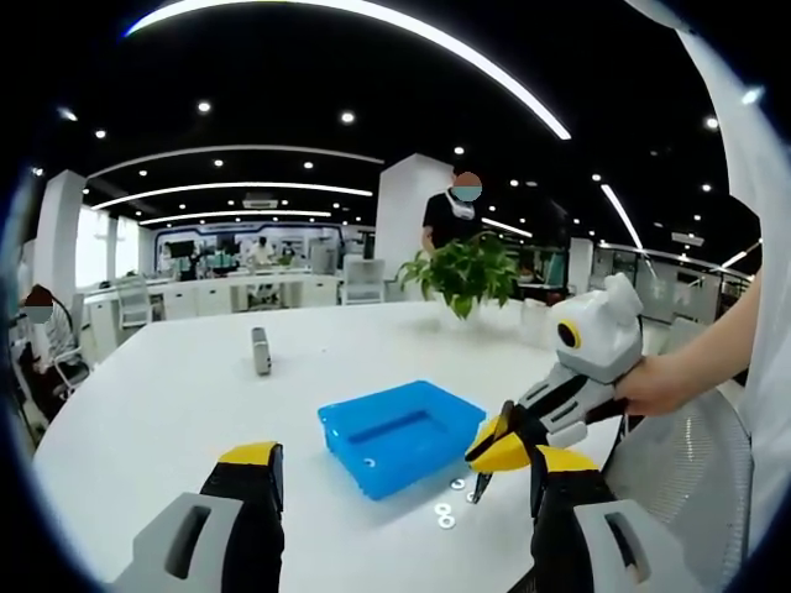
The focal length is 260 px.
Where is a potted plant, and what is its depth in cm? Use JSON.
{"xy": [471, 272], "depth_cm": 74.2}
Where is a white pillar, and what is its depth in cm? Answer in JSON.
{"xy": [413, 179], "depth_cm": 298.1}
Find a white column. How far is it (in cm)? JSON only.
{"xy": [581, 262], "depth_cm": 460.4}
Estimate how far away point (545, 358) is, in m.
0.639
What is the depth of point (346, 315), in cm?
101.3
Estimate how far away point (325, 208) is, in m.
4.823
